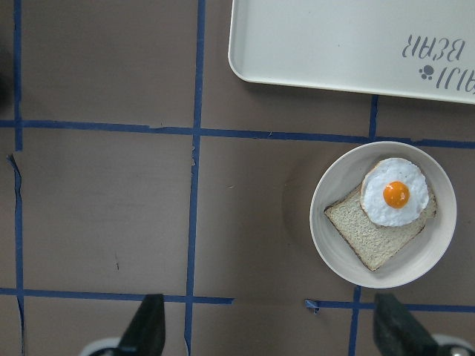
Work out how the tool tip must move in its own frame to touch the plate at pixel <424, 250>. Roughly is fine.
Right: 25 centimetres, down: 8 centimetres and forward: 31 centimetres.
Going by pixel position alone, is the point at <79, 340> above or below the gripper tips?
Below.
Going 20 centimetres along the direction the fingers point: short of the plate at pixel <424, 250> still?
Yes.
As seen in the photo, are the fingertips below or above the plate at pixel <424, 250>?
Below.
